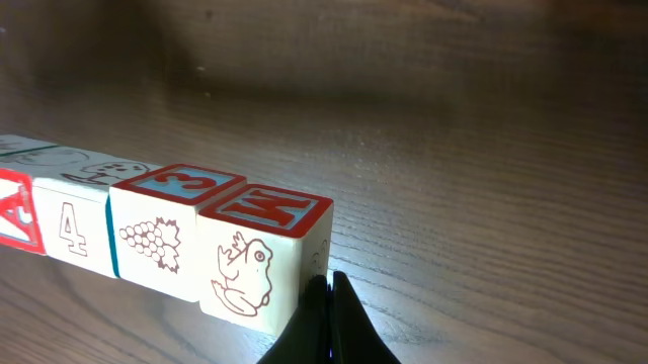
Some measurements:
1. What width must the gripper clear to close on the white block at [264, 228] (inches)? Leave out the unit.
1.4
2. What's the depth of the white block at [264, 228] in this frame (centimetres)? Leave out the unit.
8.0
